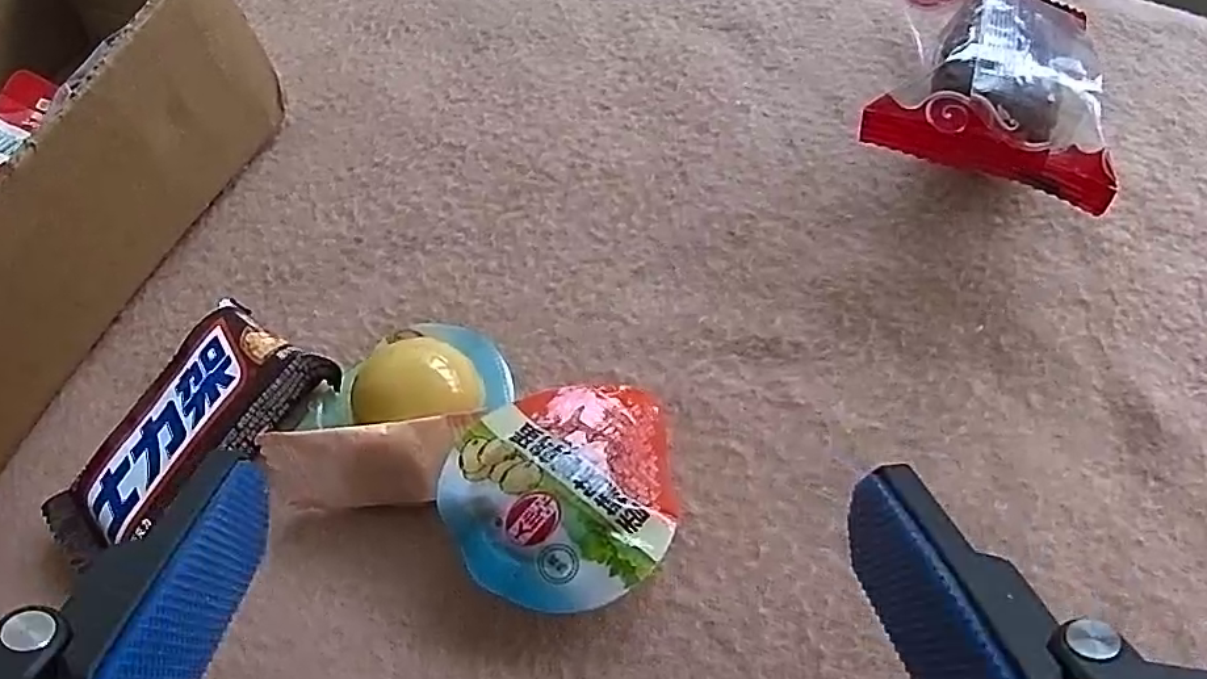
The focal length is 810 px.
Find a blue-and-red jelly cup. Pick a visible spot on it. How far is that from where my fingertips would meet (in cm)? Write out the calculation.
Where the fingertips would meet: pixel (555, 470), depth ~ 12.9 cm
Blue-and-red jelly cup: pixel (562, 493), depth ~ 13.3 cm
Ahead = object depth - fingertip depth = 13.3 - 12.9 = 0.4 cm
Right of the fingertips ~ 0.1 cm
Down from the fingertips ~ 0.5 cm
Distance = sqrt(ahead**2 + right**2 + down**2) = sqrt(0.4**2 + 0.1**2 + 0.5**2) = 0.6 cm
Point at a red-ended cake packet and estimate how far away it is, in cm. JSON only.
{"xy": [1000, 87], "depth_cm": 14.0}
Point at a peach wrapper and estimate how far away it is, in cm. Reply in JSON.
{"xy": [360, 460], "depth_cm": 14.8}
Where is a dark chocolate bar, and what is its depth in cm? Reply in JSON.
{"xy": [185, 435], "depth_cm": 15.7}
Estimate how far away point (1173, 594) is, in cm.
10.4
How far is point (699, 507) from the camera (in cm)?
14.2
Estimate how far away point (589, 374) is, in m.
0.164
